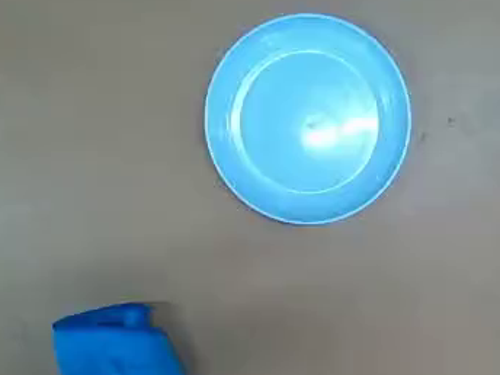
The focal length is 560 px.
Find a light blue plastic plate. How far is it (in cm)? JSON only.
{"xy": [308, 105], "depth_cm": 55.4}
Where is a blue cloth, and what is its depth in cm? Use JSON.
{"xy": [121, 372], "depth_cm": 56.5}
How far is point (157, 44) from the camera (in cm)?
55.1
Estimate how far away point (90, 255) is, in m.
0.58
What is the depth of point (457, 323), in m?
0.59
